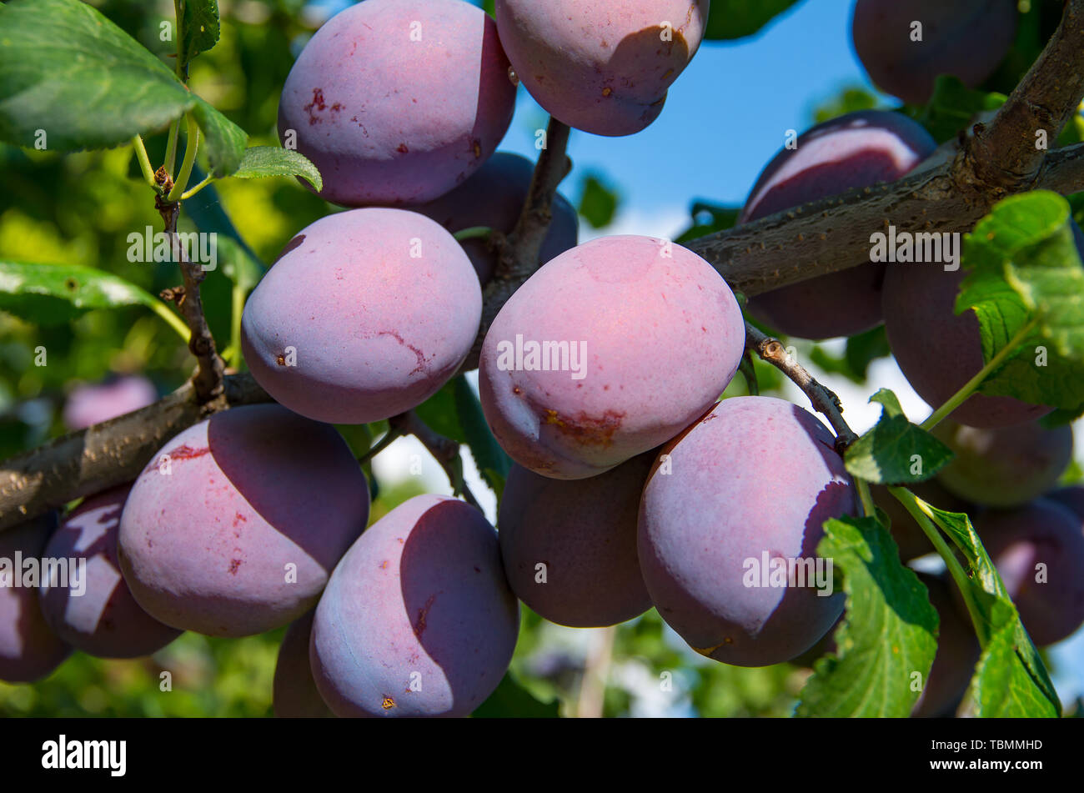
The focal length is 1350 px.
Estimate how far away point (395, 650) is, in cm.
28.0
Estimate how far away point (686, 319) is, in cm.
25.7
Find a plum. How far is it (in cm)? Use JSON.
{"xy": [745, 531], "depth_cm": 25.2}
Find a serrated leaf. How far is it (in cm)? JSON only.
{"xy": [997, 633], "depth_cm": 23.9}
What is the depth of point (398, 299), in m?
0.269
